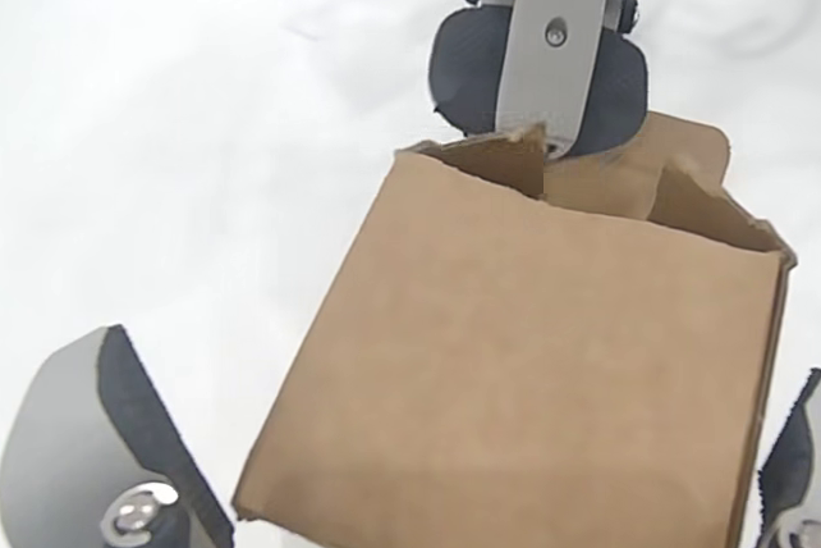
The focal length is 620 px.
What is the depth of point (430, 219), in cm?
12.6
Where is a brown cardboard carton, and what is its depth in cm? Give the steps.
Pixel: (526, 391)
Endpoints: (339, 273), (759, 427)
Size in the image = √((759 - 339)² + (427 - 273)²) = 447 px
Physical size ≈ 8.3 cm
Depth = focal length · physical size / size in the image = 620 · 8.3 / 447 = 11.5 cm
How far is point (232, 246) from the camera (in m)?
0.221
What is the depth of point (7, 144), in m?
0.248
